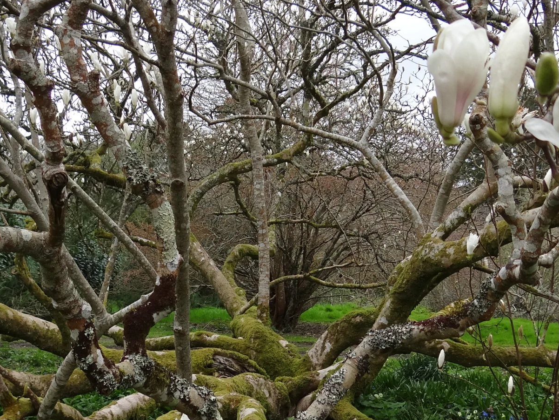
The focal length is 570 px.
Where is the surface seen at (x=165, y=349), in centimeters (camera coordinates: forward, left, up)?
(514, 106, -130)

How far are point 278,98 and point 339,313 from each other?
6988 mm

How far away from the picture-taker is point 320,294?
11.7 meters

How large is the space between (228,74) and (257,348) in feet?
8.52

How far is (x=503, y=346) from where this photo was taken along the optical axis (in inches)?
235

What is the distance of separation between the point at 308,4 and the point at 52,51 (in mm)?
3062

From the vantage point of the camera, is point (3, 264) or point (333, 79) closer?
point (333, 79)

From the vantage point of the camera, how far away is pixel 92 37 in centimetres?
305

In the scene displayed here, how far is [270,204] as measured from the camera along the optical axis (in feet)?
27.7

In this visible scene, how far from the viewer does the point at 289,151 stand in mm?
6377

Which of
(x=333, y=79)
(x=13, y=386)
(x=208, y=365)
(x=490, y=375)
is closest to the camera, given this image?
(x=13, y=386)

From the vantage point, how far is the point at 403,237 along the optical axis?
10.8 m

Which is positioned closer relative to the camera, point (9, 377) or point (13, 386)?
point (9, 377)

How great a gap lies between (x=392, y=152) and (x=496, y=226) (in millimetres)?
5566

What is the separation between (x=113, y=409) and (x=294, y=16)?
6.35m

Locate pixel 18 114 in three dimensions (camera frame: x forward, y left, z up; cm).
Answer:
(490, 224, 81)

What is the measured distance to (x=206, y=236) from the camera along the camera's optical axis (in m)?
11.9

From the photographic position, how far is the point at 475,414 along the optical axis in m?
4.93

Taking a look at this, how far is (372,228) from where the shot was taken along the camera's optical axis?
9.89 metres

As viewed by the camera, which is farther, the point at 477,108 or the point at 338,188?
the point at 338,188

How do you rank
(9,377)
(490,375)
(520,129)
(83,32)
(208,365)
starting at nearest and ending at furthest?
(520,129) < (9,377) < (83,32) < (208,365) < (490,375)

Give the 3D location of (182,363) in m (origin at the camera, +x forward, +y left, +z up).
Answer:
(1.63, 0.29, -0.45)

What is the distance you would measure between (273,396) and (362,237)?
2.53m
